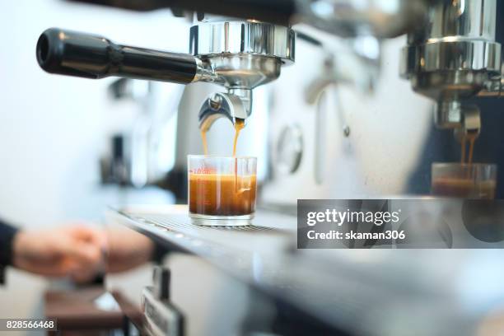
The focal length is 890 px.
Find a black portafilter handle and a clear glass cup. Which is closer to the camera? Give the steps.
Black portafilter handle: at (109, 59), depth ≈ 64.3 cm
Clear glass cup: at (221, 189), depth ≈ 73.5 cm
Compare the depths: 64.3 < 73.5
Closer: black portafilter handle
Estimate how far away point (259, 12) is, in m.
0.635
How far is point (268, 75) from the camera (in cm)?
71.5
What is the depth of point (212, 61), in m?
0.713
